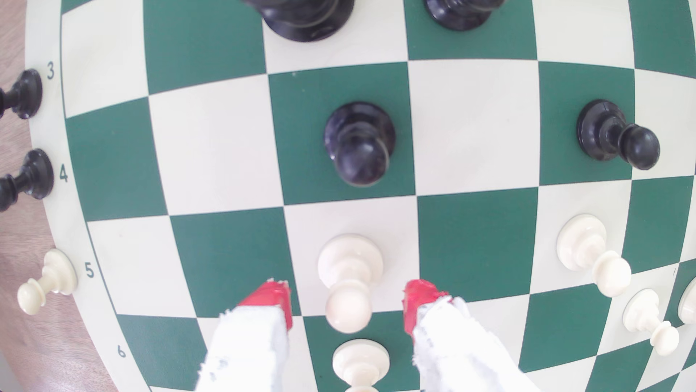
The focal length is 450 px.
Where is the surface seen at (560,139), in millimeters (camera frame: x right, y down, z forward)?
(57, -20, 120)

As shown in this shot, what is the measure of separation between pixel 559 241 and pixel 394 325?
6.0 cm

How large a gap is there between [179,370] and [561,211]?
0.15 meters

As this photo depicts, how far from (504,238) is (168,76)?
0.11 meters

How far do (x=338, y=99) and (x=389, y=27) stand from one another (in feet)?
0.08

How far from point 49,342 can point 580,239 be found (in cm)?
22.7

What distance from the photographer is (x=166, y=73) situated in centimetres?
11.1

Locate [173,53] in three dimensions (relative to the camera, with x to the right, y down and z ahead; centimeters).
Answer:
(-5.4, -4.3, 10.9)

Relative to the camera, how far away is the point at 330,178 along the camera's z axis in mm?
123

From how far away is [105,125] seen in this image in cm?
11.5

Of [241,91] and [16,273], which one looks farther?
[16,273]

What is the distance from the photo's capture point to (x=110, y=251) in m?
0.13

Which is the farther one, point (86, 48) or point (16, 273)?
point (16, 273)

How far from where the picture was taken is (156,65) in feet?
0.36

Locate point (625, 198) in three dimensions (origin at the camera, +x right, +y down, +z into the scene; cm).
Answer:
(8.7, -0.2, 12.7)

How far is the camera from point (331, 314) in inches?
4.20

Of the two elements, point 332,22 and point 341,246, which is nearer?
point 332,22

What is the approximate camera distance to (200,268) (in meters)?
0.13

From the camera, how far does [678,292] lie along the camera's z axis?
0.469 ft

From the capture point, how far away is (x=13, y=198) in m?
0.10
